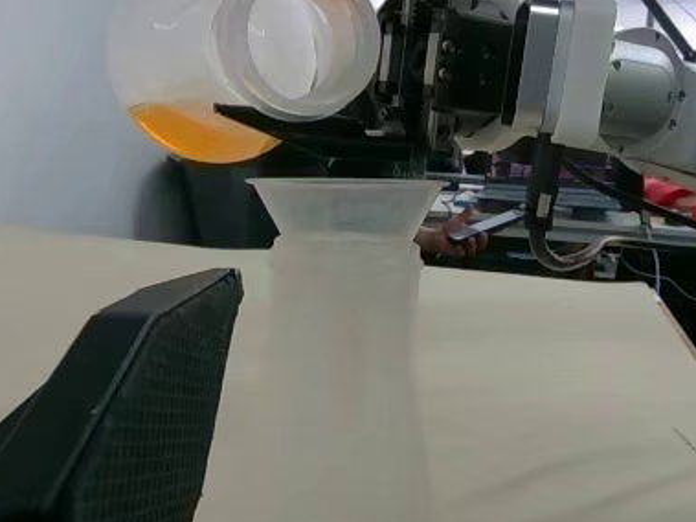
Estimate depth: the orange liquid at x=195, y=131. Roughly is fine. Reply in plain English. The orange liquid at x=195, y=131 sits 11 inches from the camera.
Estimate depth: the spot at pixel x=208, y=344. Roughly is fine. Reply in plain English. The spot at pixel x=208, y=344 sits 4 inches from the camera.
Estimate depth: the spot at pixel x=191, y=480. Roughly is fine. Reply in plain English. The spot at pixel x=191, y=480 sits 3 inches from the camera.
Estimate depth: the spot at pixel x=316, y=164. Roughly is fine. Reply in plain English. The spot at pixel x=316, y=164 sits 10 inches from the camera.
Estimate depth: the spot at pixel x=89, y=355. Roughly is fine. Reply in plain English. The spot at pixel x=89, y=355 sits 3 inches from the camera.
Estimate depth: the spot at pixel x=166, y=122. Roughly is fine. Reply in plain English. The spot at pixel x=166, y=122 sits 11 inches from the camera.
